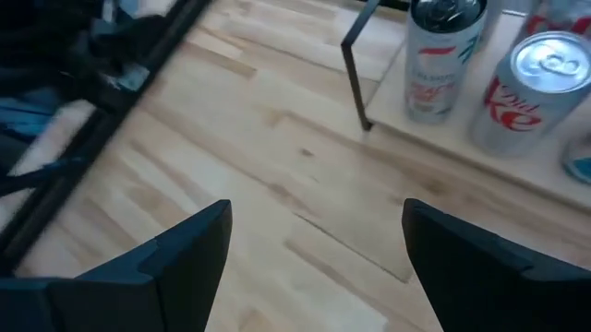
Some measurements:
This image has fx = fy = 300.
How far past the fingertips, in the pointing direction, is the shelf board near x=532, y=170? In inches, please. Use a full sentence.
In the gripper's forward direction, the gap from the tips to the shelf board near x=532, y=170 measures 7.5in.
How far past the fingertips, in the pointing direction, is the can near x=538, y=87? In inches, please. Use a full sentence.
In the gripper's forward direction, the gap from the tips to the can near x=538, y=87 measures 5.1in.
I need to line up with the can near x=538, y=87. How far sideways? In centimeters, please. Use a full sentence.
The TCP must translate sideways to align with the can near x=538, y=87, by 17.0cm to the right.
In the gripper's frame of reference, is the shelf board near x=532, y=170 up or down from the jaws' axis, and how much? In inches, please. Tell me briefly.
It's 2.3in down in the gripper's frame.
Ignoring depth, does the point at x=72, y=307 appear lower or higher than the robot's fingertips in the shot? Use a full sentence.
The point at x=72, y=307 is lower in the shot.
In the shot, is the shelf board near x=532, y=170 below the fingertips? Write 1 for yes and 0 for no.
0.
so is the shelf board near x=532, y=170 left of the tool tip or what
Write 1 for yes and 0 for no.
0
